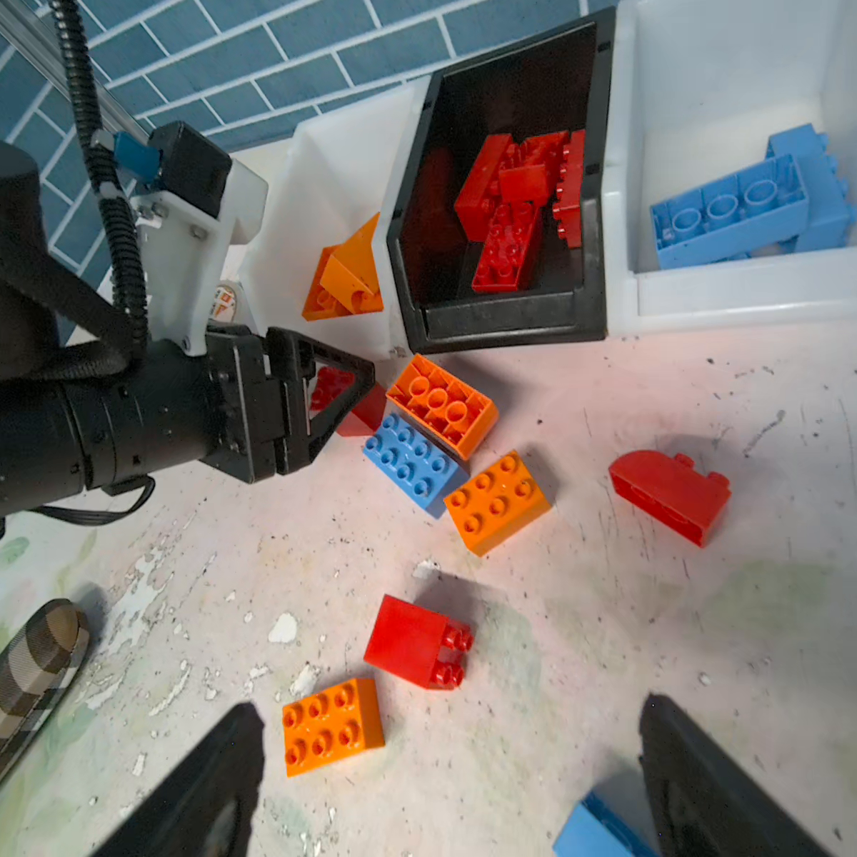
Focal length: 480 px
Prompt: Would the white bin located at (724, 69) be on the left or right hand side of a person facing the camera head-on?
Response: left

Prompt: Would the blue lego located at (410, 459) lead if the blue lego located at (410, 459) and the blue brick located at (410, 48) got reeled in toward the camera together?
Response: yes

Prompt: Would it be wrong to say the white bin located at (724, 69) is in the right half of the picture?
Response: no

